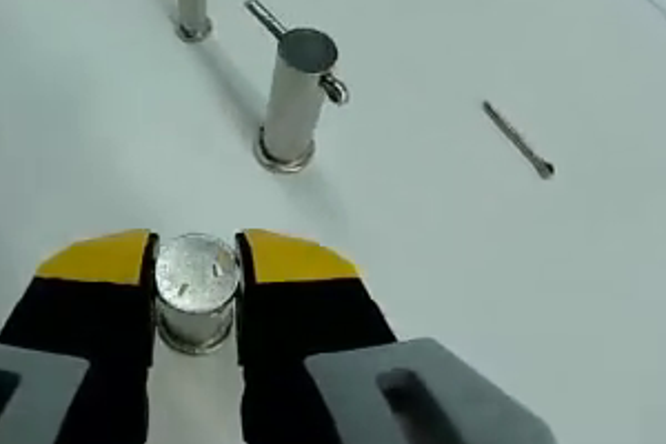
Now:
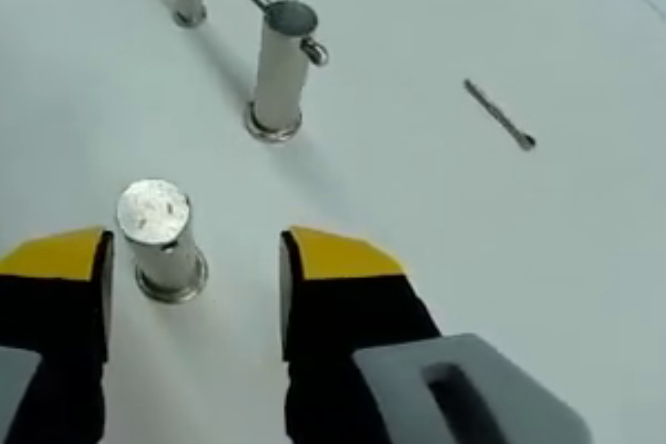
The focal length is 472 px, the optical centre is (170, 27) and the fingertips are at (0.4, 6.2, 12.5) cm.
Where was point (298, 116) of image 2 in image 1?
[310, 145]
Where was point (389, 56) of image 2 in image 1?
[404, 77]
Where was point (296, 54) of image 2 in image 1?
[313, 89]
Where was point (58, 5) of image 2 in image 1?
[53, 13]
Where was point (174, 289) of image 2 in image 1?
[198, 342]
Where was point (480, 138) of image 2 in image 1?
[497, 166]
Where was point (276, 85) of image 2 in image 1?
[289, 119]
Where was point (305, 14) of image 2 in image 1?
[323, 46]
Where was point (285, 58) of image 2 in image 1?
[301, 93]
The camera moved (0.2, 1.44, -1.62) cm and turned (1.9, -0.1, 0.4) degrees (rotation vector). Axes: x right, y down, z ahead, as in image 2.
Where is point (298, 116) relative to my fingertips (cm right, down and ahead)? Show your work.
In image 1: (310, 145)
Lens distortion: small
With the camera's turn undone = (310, 145) rotated by (-1.9, 0.1, -0.4) degrees = (313, 161)
Disparity in y = 161 − 116 = 45 px
Pixels from centre = 161 − 27 = 134 px
Depth = (focal length × move down − pixels from centre × move ahead) ÷ disparity = (472 × 1.44 − 134 × (-1.62)) ÷ 45 = (679.68 − (-217.08)) ÷ 45 = 896.76 ÷ 45 = 19.9 cm
Right of the camera ≈ 5.6 cm
Down from the camera ≈ 3.9 cm
From the fingertips = (right, down, depth) − fingertips = (5.6, 3.9, 19.9) − (0.4, 6.2, 12.5) = (5.2, -2.3, 7.4) cm
Would closing now pinch that exact spot? no
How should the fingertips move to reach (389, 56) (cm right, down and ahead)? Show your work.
In image 1: (404, 77)
Lens distortion: significant, but it mostly cancels in the depth
With the camera's turn undone = (404, 77) rotated by (-1.9, 0.1, -0.4) degrees = (406, 91)
Disparity in y = 91 − 56 = 35 px
Pixels from centre = 91 − 27 = 64 px
Depth = (focal length × move down − pixels from centre × move ahead) ÷ disparity = (472 × 1.44 − 64 × (-1.62)) ÷ 35 = (679.68 − (-103.68)) ÷ 35 = 783.36 ÷ 35 = 22.4 cm
Right of the camera ≈ 11.3 cm
Down from the camera ≈ 1.5 cm
From the fingertips = (right, down, depth) − fingertips = (11.3, 1.5, 22.4) − (0.4, 6.2, 12.5) = (10.9, -4.7, 9.9) cm
Would closing now pinch that exact spot? no
